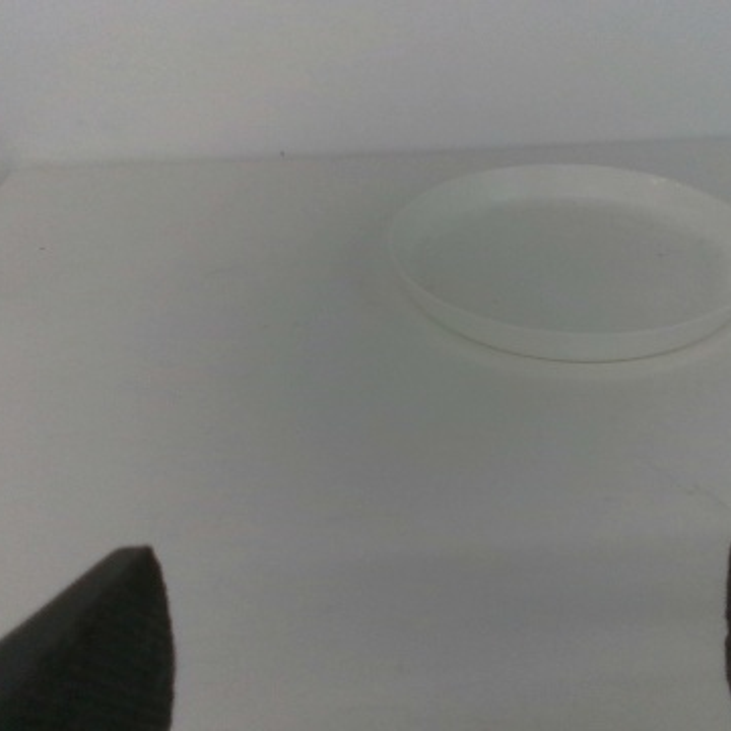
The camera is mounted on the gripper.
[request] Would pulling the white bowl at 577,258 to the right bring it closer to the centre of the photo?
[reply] No
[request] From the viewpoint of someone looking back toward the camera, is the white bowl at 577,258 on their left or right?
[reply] Left
